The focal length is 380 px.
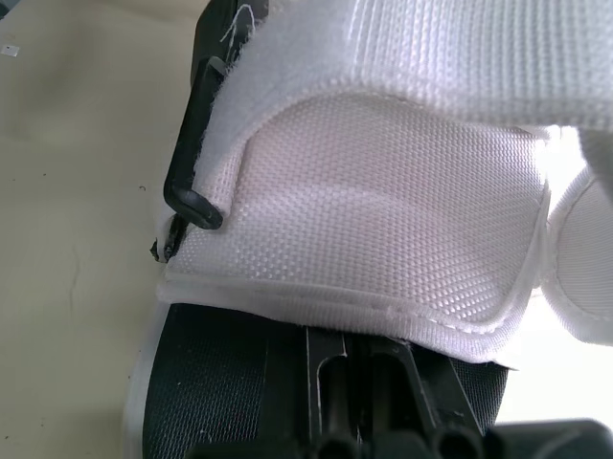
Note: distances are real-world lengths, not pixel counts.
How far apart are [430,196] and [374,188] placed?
1.4 cm

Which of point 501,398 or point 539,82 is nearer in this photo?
point 539,82

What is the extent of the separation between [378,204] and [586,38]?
0.140 ft

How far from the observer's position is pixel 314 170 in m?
0.07

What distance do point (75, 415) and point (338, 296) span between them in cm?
8.1

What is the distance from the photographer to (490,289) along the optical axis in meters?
0.08

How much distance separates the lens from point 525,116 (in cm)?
6.2

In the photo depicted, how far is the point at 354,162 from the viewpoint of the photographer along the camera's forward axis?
6.9 cm

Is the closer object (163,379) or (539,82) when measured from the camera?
(539,82)

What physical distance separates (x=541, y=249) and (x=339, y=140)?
0.06 m

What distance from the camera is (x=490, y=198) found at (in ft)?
0.27

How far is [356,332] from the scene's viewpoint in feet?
0.21

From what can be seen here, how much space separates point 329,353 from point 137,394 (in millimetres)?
65

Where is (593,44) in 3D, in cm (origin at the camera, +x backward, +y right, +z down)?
(-6.0, 4.6, -3.0)

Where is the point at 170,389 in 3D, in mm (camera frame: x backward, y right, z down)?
(-83, -31, 36)

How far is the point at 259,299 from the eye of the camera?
0.07 metres

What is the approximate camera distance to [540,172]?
0.09 meters

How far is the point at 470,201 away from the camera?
80 millimetres

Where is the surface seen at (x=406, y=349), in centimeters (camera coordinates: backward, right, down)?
(-6.2, 1.6, 2.0)
